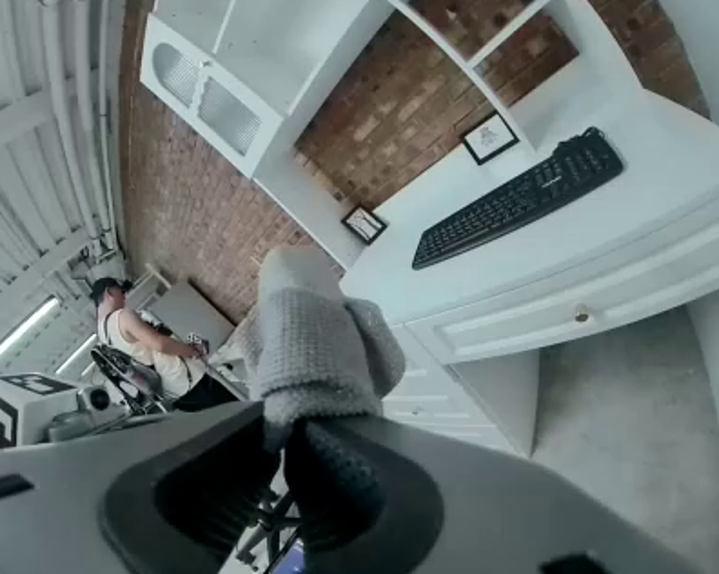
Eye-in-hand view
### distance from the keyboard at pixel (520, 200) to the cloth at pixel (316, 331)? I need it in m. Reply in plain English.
Approximately 0.532 metres.

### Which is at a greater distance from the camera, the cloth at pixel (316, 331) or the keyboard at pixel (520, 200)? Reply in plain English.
The keyboard is deeper.

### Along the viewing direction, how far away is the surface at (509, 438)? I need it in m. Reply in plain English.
Depth: 0.746 metres.

